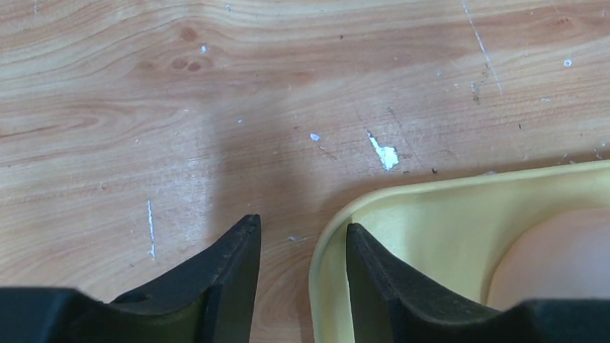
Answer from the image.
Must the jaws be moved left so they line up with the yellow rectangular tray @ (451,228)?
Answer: No.
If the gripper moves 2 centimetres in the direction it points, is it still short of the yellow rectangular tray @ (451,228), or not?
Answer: No.
